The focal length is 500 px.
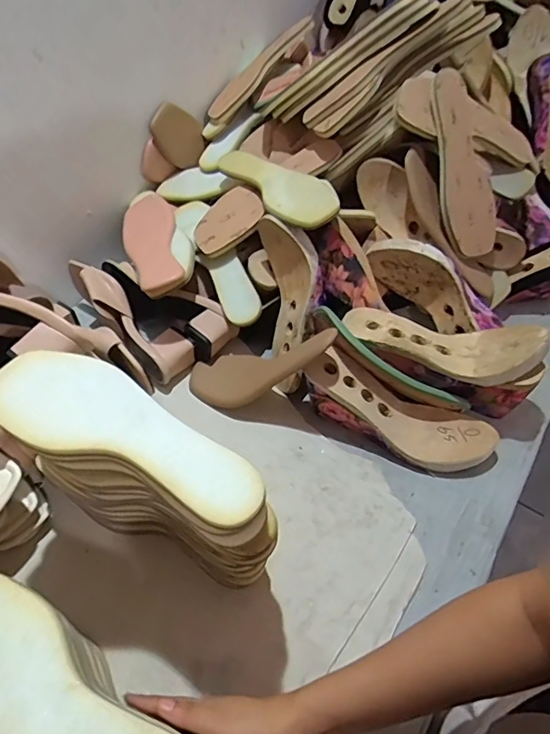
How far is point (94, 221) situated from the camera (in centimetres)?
77.6

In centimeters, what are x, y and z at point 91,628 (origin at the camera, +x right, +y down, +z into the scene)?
(-18.3, 26.1, 50.1)

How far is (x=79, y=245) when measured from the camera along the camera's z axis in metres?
0.769

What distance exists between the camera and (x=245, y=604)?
0.524m

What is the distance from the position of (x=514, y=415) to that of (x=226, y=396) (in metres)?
0.374

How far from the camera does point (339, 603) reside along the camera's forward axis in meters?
0.517

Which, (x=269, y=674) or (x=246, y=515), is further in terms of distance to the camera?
(x=269, y=674)

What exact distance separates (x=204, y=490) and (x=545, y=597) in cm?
25.2

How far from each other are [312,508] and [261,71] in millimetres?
698

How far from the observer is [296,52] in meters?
0.862

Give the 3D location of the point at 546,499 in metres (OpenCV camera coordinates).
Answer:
(0.704, 0.344, 1.303)

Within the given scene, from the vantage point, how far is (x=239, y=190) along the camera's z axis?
740 mm

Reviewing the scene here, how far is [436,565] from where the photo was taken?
1.762ft

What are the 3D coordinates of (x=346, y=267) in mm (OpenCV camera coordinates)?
(95, -133, 671)

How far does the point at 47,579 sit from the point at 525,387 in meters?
0.573

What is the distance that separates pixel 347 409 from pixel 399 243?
0.748 feet

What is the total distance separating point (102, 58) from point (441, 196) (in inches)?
18.84

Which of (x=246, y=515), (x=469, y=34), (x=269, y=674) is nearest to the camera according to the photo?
(x=246, y=515)

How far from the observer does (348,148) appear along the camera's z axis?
0.715m

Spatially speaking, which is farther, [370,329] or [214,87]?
[214,87]

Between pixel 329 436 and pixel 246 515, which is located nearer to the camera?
pixel 246 515

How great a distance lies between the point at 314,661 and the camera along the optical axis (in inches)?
19.09

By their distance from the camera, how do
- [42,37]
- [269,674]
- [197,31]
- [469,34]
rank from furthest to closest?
1. [197,31]
2. [469,34]
3. [42,37]
4. [269,674]
